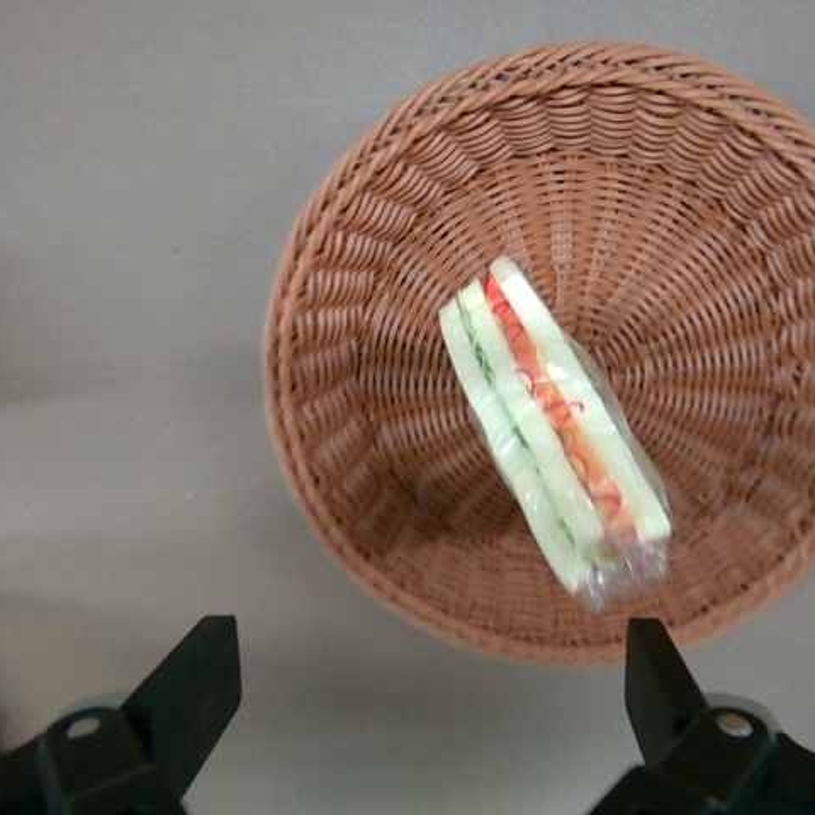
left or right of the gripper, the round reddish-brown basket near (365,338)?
Left.

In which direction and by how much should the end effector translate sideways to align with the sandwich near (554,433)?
4.0cm to the right.

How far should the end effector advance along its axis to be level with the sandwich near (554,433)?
11.2cm.

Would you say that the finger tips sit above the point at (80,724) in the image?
Yes.

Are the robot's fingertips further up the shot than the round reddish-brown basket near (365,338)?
No.

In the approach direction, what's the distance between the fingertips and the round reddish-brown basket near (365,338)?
19.5cm.

